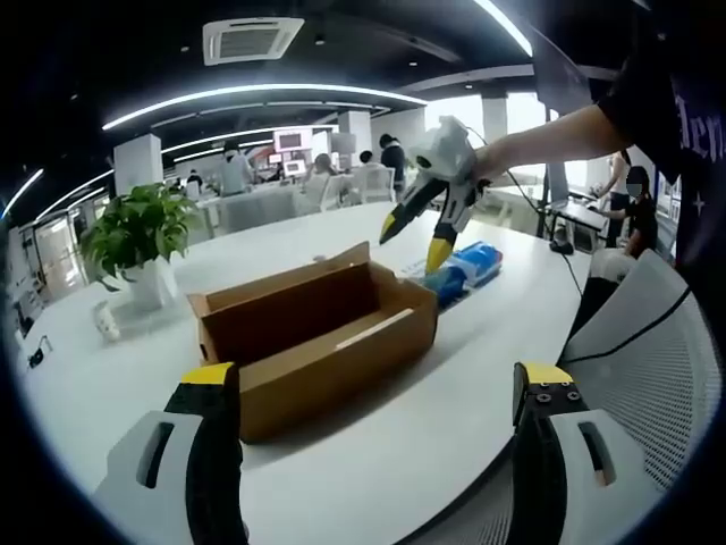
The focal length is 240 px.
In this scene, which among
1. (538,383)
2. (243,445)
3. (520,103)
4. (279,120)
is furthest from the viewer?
(279,120)

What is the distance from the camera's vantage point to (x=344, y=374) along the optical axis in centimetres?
23.5

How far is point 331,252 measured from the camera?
2.282 feet

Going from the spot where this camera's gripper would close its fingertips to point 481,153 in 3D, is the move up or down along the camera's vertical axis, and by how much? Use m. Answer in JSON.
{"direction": "up", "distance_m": 0.206}

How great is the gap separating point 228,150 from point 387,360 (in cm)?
291.1

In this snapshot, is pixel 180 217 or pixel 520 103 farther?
pixel 520 103

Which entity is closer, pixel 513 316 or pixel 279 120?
pixel 513 316

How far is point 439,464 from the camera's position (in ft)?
0.55

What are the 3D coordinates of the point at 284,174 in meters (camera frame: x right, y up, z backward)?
(-1.369, 1.380, -3.343)

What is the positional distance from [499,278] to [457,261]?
133 millimetres

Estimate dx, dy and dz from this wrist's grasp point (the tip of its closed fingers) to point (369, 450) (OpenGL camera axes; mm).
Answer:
(-2, -141, -69)

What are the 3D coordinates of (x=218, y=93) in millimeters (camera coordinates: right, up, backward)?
(-2687, 2955, -2711)

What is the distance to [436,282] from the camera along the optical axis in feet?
1.34

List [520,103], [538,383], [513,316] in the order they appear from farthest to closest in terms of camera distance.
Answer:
[520,103]
[513,316]
[538,383]

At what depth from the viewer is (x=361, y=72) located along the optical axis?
3721mm

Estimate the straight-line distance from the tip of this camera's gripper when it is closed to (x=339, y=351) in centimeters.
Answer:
10.6

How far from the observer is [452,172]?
0.895 feet

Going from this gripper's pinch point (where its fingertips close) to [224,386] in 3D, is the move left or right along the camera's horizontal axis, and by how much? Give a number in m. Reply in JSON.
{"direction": "left", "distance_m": 0.060}

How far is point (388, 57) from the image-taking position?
10.479ft

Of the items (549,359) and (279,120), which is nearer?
(549,359)

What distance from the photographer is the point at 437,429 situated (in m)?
0.21

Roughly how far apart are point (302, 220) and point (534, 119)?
4980 mm

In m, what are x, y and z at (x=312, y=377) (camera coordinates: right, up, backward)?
(-0.059, -0.110, -0.210)

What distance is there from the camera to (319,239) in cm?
82.4

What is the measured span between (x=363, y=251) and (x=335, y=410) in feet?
0.89

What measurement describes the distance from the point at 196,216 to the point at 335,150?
11.928ft

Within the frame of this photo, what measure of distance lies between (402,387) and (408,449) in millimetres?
87
